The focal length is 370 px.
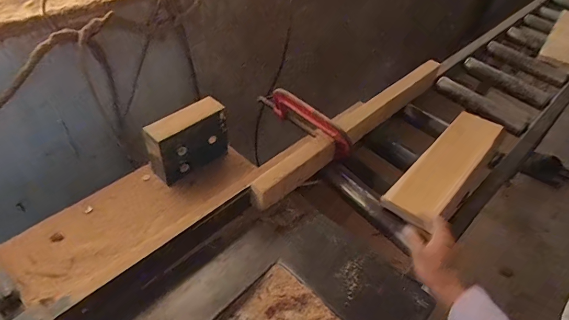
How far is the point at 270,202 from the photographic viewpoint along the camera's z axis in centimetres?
74.8

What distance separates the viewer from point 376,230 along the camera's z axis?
850 millimetres

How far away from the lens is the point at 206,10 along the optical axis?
1210mm

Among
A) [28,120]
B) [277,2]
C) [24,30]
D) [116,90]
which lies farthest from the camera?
[277,2]

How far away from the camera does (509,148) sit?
3.823 feet

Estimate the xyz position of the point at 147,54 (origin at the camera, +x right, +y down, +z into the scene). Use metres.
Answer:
(-0.384, -0.296, 1.039)

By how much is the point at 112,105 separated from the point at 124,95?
0.046 m

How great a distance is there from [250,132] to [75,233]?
0.959 m

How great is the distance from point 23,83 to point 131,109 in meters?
0.276

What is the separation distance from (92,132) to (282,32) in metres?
0.694

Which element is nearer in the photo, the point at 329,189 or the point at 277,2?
the point at 329,189

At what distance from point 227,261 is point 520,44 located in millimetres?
1606

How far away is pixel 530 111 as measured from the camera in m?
1.260

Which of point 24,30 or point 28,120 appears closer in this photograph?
point 24,30

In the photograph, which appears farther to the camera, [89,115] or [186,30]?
[186,30]

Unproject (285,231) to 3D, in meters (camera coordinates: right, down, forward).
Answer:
(0.003, 0.151, 0.781)

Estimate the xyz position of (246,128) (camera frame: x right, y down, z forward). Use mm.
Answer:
(-167, -135, 1612)

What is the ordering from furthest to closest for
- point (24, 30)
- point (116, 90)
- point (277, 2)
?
point (277, 2) > point (116, 90) > point (24, 30)

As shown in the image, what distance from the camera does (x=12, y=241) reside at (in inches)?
28.38

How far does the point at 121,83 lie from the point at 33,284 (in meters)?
0.554

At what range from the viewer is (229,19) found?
1288 mm

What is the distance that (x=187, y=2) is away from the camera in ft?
3.350

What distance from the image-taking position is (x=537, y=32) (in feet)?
5.134
